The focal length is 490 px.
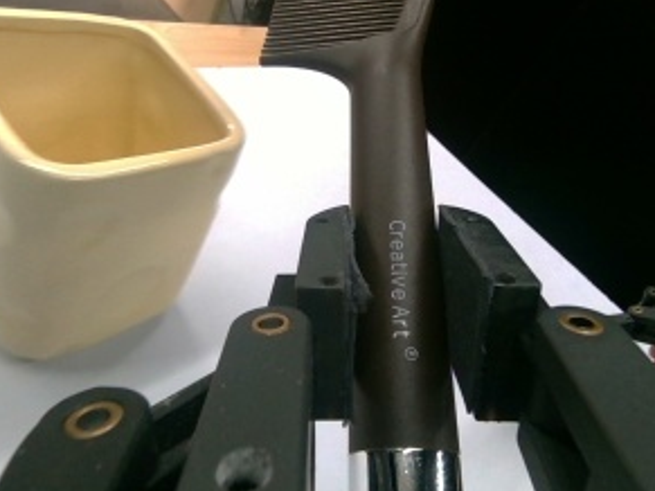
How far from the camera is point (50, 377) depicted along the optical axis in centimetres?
20.5

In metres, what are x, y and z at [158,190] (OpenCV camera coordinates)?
(-0.054, -0.018, 0.159)

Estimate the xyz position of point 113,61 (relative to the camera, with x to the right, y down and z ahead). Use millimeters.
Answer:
(-88, -76, 203)

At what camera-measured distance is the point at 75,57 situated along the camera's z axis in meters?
0.192

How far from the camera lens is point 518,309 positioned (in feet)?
0.234

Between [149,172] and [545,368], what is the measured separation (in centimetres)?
12.7

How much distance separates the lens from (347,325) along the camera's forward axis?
0.077m

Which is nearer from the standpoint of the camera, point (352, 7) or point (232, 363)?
point (232, 363)

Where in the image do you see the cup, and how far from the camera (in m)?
(70, 176), 0.135 m

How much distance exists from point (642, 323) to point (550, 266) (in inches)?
7.15

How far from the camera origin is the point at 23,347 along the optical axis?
0.196 metres

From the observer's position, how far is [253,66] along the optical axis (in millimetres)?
504

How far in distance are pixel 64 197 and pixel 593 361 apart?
139 mm

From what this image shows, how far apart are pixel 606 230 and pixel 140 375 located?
3.032ft

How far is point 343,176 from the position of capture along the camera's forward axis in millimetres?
403

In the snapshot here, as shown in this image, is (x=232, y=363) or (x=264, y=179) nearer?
(x=232, y=363)

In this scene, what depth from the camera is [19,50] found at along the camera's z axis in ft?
0.585

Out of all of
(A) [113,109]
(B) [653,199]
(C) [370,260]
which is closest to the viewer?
(C) [370,260]
